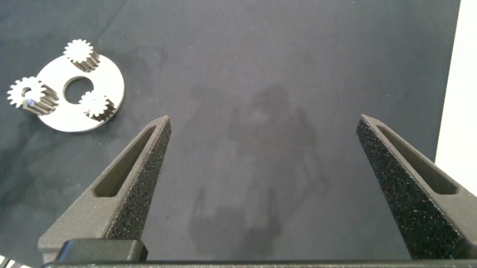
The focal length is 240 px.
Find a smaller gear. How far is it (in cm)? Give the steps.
Position in the image: (97, 104)
Edge pixels: (85, 94), (108, 117)
Size in pixels = √((108 − 85)² + (117 − 94)²) = 33 px
Real size ≈ 4.6 cm
Distance = focal length × real size / size in pixels = 240 × 4.6 / 33 = 33.5 cm
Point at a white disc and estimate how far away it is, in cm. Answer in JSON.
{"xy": [67, 119], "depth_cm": 36.7}
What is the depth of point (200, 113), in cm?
39.8
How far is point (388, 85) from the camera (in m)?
0.435
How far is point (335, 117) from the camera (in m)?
0.412
